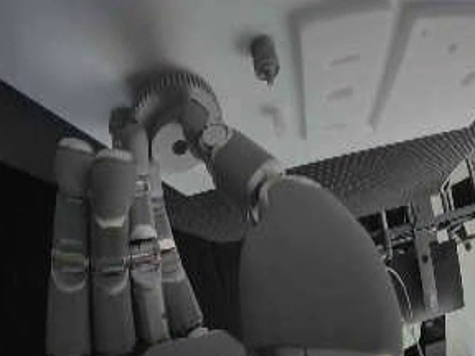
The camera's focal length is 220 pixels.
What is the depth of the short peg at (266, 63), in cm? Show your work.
Physical size ≈ 2.3 cm
Opposite edges: (259, 35), (271, 84)
Apparent size = sqrt((271 - 259)^2 + (84 - 35)^2) = 50 px
Depth = focal length * physical size / apparent size = 220 * 2.3 / 50 = 10.1 cm
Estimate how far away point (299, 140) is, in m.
0.196
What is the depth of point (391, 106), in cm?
14.0
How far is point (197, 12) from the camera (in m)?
0.089
